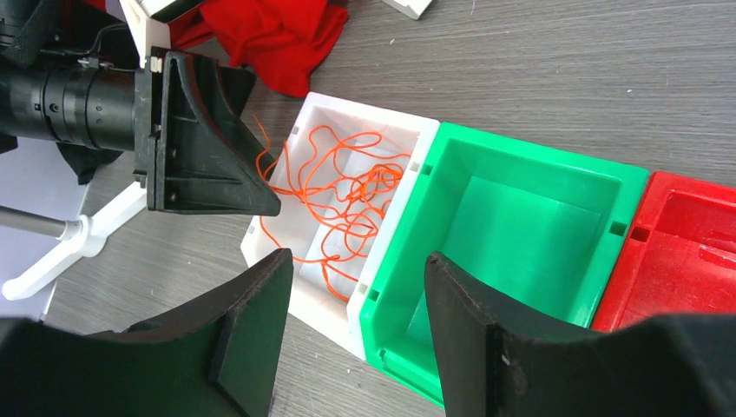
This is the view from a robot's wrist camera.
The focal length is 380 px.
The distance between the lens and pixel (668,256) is 24.1 cm.
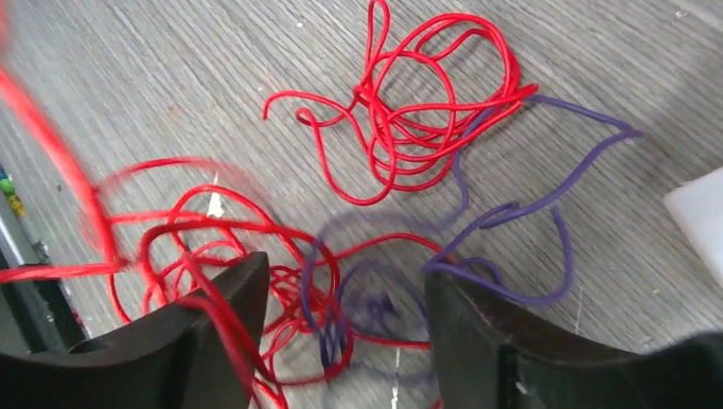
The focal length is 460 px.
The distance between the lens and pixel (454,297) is 10.8 cm.
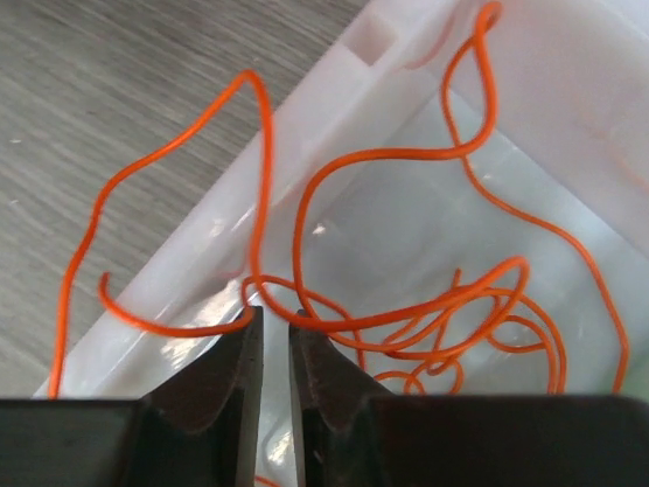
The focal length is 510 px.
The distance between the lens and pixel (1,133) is 17.7 cm.
